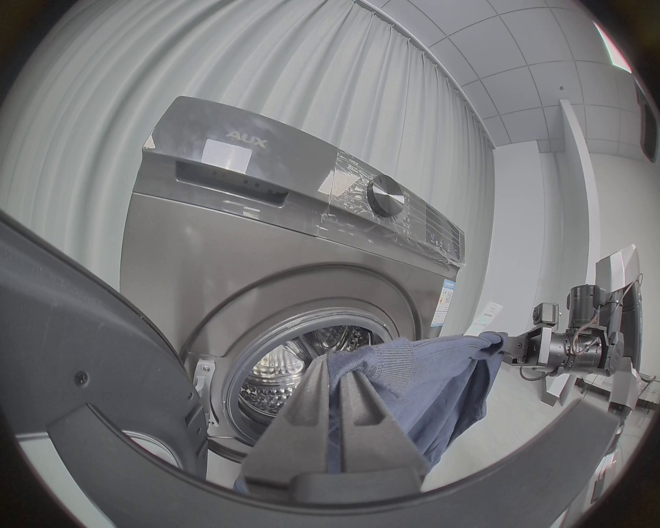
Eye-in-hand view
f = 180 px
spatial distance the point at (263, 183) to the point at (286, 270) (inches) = 4
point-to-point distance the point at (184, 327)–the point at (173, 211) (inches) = 5
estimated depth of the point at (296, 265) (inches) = 8
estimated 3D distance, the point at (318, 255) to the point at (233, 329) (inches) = 5
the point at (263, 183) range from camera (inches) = 7
